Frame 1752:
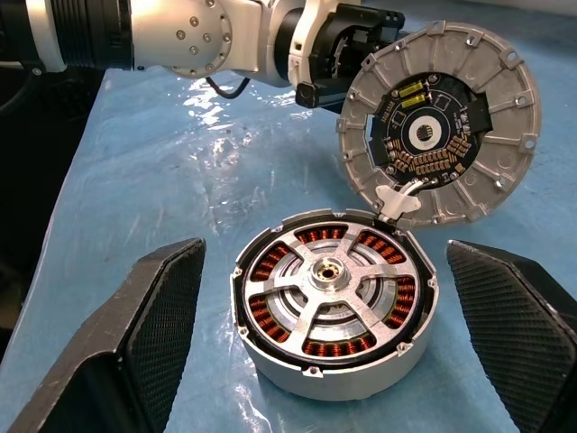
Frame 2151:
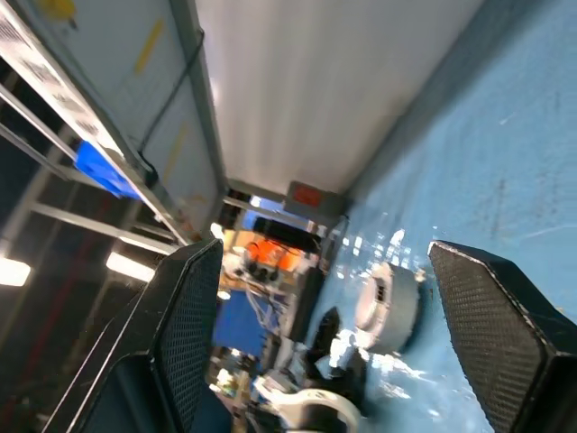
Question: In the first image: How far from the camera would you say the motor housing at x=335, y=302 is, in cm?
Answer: 14.4 centimeters

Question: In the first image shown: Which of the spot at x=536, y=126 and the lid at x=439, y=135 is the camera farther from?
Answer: the lid at x=439, y=135

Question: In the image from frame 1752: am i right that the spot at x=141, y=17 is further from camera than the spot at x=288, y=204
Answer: no

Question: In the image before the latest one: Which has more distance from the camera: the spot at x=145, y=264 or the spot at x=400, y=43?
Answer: the spot at x=400, y=43

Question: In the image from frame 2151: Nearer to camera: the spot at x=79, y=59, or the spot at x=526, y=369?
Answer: the spot at x=526, y=369

